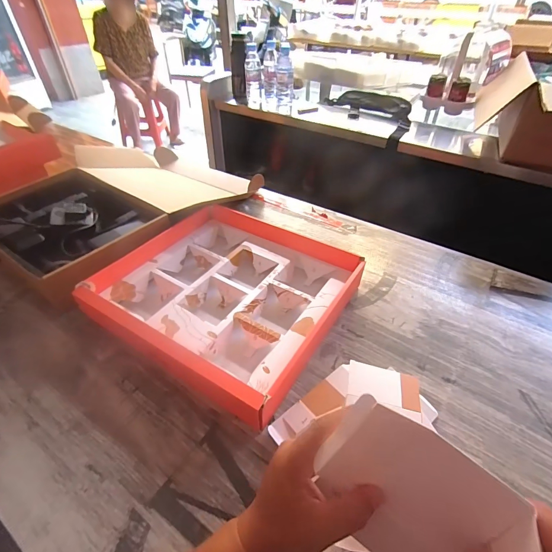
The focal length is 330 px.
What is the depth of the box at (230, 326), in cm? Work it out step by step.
Endpoints: (75, 285), (272, 418)
Actual size: about 42.2 cm
Size in pixels = sqrt((272 - 75)^2 + (418 - 285)^2) = 238 px
Distance from the camera = focal length * actual size / size in pixels = 330 * 42.2 / 238 = 58.5 cm
